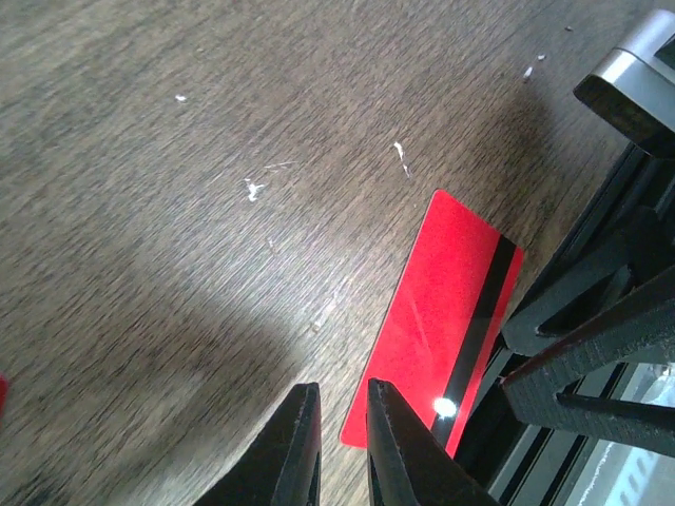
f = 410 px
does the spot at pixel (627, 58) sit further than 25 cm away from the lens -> no
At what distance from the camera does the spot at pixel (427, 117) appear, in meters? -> about 0.129 m
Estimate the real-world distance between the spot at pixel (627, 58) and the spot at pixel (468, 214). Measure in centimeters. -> about 6.3 cm
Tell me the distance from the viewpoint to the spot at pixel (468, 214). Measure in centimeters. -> about 14.3 cm
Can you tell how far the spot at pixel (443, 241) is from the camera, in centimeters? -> about 13.8 cm
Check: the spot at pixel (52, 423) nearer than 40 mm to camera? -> no
